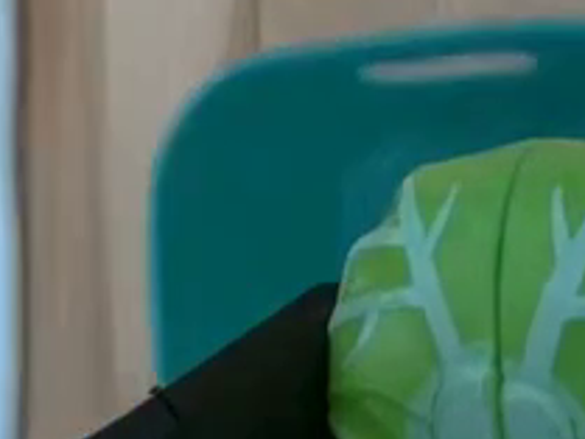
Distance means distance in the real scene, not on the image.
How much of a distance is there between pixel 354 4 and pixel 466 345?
0.151 meters

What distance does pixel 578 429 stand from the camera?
0.072 m

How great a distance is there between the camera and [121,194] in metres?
0.250

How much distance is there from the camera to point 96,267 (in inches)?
10.06

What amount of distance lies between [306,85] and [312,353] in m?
0.092

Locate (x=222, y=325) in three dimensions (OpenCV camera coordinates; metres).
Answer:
(-0.012, 0.020, 0.181)

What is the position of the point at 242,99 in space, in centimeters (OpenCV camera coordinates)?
(-0.8, -2.2, 16.6)

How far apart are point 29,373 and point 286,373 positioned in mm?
203

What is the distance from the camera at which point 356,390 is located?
0.272ft

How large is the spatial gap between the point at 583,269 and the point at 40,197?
0.212 metres

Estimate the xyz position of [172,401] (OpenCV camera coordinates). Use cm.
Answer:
(-0.9, 1.4, 7.6)

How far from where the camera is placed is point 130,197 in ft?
0.816

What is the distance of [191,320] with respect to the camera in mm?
176

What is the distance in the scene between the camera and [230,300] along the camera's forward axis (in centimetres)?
18.3

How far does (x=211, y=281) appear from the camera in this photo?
7.05 inches

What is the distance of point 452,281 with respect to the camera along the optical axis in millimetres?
78

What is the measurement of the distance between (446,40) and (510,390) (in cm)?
8.5

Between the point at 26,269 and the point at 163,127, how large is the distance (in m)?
0.060
